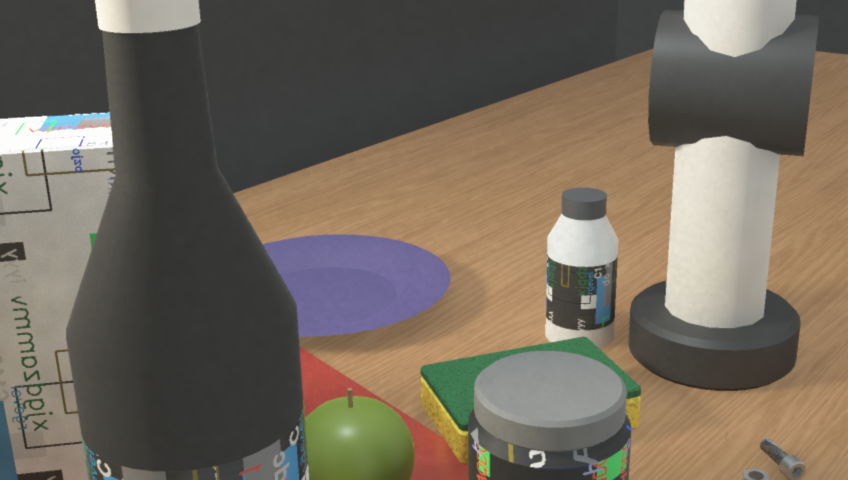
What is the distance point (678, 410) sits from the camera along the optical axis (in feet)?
2.163

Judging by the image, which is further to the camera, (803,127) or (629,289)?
(629,289)

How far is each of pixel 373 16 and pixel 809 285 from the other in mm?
725

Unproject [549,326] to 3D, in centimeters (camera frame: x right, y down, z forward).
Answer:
(8.7, 6.0, 74.7)

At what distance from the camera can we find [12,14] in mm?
992

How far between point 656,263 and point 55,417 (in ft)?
1.739

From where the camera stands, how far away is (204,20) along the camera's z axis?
116.4 cm

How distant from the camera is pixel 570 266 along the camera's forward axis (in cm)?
71.6

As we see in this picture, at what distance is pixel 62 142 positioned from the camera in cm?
45.3

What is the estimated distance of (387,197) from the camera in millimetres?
1042

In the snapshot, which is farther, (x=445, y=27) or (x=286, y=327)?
(x=445, y=27)

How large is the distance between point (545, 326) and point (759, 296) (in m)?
0.155

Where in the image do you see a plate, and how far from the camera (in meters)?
(357, 281), 0.841 meters

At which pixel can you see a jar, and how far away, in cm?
(549, 420), 44.5 cm

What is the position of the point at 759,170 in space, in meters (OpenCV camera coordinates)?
(0.202, -0.042, 0.649)

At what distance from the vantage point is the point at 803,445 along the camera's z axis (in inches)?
24.41

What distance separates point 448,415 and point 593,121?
73.3 cm

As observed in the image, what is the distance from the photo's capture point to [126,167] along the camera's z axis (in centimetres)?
32.9
